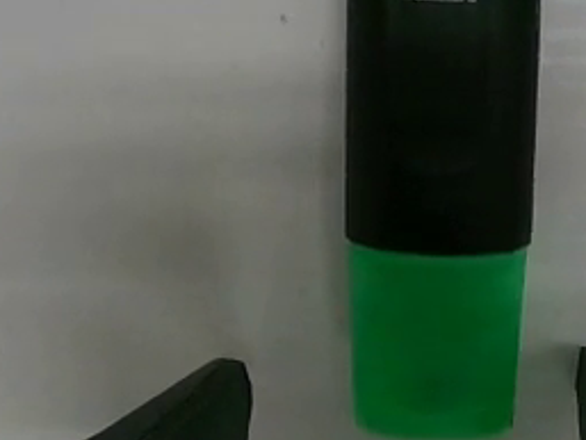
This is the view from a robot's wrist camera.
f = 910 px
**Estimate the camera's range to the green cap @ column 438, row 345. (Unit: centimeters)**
13.4 cm

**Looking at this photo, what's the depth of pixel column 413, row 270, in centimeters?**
12.9 cm

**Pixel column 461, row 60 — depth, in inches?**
4.7 in

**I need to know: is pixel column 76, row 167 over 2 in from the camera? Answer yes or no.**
Yes

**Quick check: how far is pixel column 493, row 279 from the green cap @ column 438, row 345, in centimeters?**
1.3 cm

